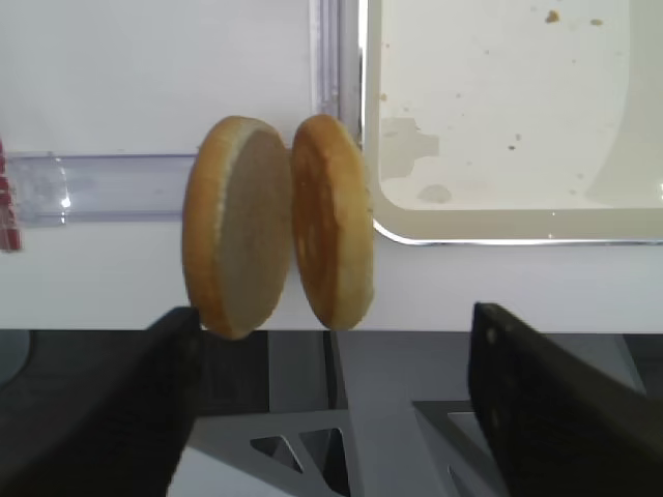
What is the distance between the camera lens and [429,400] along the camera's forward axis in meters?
0.527

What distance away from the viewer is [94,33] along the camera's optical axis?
0.238m

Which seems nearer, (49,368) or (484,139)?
(484,139)

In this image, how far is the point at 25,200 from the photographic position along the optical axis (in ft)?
0.864

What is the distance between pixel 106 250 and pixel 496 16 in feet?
0.740

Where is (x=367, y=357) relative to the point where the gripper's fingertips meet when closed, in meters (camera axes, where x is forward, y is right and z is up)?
(0.453, 0.038, -0.123)

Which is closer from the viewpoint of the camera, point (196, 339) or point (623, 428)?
point (623, 428)

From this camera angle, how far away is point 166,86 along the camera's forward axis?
9.64 inches

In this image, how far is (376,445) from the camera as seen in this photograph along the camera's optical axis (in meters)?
0.482

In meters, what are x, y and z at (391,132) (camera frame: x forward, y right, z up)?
(0.247, 0.028, 0.045)

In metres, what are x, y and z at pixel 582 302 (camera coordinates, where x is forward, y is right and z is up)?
(0.272, 0.133, -0.042)

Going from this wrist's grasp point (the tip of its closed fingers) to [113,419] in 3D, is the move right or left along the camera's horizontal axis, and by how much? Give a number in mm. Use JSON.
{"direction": "left", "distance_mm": 34}

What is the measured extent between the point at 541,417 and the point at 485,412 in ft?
0.088

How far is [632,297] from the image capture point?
270 mm

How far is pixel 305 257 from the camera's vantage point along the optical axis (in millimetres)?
224

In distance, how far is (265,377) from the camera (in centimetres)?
77.6

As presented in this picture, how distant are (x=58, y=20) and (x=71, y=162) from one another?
6.6 cm

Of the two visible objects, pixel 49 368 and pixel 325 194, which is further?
pixel 49 368

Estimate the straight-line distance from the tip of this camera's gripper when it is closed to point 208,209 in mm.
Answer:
71

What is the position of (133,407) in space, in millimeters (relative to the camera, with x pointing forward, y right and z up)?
(84, -33, -30)

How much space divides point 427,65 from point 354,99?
0.037 m

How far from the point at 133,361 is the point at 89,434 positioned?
0.021m

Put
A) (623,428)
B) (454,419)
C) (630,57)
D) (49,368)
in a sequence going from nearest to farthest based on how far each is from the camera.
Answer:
(623,428) → (630,57) → (454,419) → (49,368)

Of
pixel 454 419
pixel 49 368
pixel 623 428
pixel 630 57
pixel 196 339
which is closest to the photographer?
pixel 623 428

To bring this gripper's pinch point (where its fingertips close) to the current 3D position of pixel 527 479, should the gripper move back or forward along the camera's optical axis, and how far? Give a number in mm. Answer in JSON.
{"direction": "back", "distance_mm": 30}

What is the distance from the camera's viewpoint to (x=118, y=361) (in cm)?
9.0

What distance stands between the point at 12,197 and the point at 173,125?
9.3cm
